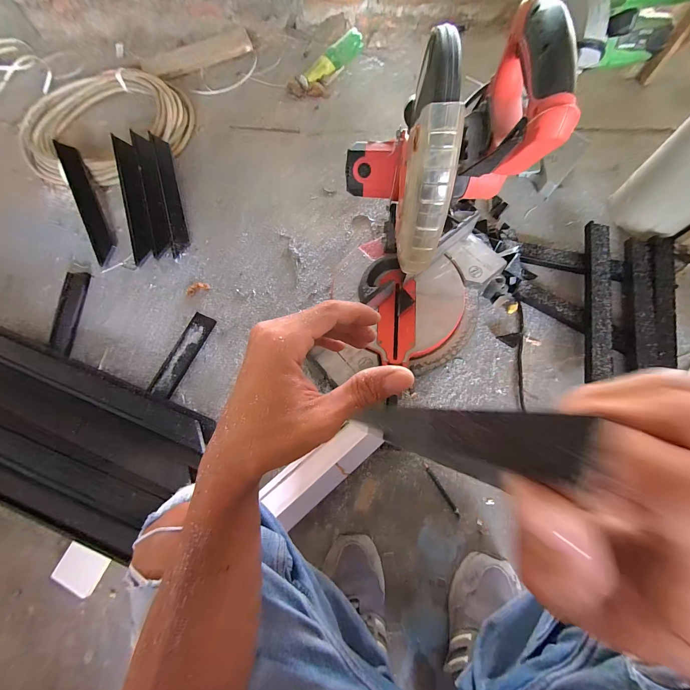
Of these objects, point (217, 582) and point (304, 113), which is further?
point (304, 113)

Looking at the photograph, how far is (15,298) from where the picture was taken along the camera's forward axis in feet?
2.74

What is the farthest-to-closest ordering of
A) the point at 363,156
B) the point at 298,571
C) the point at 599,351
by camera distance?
the point at 599,351, the point at 363,156, the point at 298,571

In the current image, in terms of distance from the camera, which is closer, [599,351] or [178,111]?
[599,351]

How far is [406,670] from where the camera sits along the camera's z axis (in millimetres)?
463

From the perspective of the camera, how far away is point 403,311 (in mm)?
592

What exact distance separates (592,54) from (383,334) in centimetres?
62.2

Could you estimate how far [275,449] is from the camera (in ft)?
0.61

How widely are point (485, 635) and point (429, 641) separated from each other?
129 mm

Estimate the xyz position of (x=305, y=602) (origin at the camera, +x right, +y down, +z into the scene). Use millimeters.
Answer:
(-39, 249, 291)

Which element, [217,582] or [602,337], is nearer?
[217,582]

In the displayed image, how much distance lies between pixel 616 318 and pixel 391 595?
2.226 ft

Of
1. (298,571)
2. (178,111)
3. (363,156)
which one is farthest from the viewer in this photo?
(178,111)

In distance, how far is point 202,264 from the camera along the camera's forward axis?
0.72 m

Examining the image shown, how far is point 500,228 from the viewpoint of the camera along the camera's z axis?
0.71 meters

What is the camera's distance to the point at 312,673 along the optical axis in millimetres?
267

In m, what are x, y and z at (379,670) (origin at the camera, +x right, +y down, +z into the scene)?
(0.043, 0.406, 0.374)

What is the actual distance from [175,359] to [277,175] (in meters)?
0.54

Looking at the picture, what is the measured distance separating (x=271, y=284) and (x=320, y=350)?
0.24 meters

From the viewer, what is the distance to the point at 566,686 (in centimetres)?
25.7

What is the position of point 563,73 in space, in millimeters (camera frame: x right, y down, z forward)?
(182, -226, 250)

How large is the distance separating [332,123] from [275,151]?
186mm

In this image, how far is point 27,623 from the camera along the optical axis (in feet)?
1.67
